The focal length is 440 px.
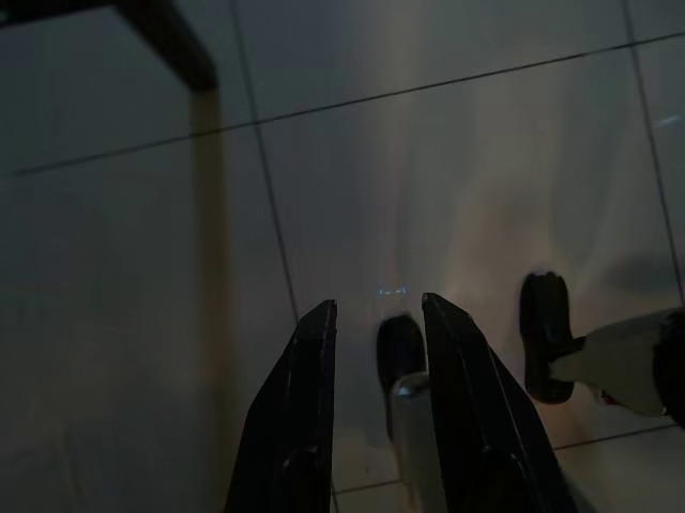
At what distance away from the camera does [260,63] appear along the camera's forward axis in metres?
0.70

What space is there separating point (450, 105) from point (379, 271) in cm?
29.4

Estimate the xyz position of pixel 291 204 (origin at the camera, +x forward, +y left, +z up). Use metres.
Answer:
(0.702, 0.081, 0.081)

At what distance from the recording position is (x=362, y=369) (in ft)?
2.27

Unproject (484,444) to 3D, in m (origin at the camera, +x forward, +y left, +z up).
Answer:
(0.068, -0.022, -0.030)

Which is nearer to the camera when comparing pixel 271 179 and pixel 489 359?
pixel 489 359

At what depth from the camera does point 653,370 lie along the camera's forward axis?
40.5 centimetres

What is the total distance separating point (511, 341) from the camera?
693mm

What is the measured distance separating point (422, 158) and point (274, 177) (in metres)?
0.24

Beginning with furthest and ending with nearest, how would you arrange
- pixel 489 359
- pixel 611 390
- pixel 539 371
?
pixel 539 371, pixel 611 390, pixel 489 359

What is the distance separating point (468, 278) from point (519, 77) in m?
0.34

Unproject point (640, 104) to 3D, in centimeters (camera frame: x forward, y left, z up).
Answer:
(70.2, -48.8, 24.7)

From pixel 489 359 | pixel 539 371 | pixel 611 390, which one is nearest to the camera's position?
pixel 489 359

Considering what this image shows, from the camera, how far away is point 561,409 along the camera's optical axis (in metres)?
0.69

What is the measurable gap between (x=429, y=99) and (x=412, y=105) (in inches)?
1.19

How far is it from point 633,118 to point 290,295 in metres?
0.63

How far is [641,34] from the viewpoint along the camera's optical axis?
693 mm

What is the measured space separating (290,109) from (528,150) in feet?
1.28

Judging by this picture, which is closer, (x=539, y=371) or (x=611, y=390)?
(x=611, y=390)

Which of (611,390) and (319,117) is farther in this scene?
(319,117)

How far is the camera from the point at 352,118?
27.69 inches

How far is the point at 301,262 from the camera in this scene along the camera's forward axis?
697 mm

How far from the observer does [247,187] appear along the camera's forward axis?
2.288 feet
